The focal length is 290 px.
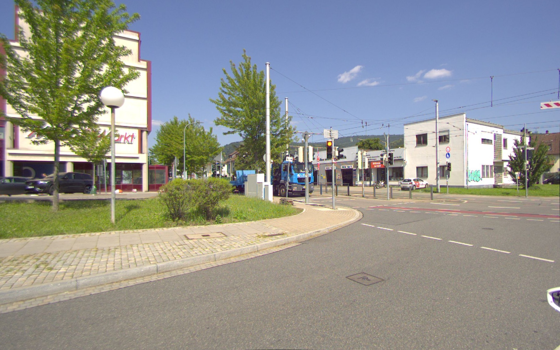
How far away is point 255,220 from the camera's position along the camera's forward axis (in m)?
8.86

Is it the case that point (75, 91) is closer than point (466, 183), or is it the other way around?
point (75, 91)

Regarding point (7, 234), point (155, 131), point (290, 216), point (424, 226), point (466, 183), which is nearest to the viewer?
point (7, 234)

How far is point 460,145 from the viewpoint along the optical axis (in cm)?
3463

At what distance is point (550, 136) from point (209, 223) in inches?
4082

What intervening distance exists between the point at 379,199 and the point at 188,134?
31233mm

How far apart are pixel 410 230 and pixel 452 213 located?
519cm

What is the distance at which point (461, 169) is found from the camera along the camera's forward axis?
34580mm

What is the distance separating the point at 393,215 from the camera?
10.8 m

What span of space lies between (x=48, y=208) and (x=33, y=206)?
36 cm

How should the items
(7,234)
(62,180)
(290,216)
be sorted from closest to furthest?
(7,234)
(290,216)
(62,180)

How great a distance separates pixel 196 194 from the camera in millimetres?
8319

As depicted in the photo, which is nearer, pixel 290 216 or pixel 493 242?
pixel 493 242

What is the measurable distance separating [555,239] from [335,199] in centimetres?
1176

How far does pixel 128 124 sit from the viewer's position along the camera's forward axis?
34.3 meters

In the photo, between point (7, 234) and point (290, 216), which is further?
point (290, 216)

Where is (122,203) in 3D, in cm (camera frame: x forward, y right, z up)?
(1003, -558, -88)

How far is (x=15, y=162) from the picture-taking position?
33.1 m

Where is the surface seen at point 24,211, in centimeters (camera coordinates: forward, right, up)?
(803, -719, -92)

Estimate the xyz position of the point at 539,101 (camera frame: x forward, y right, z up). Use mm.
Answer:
(11384, 10195, 2879)

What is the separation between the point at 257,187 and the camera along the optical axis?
17021 mm

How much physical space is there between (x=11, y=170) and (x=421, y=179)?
150 feet

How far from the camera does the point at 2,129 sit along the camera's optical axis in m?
28.8
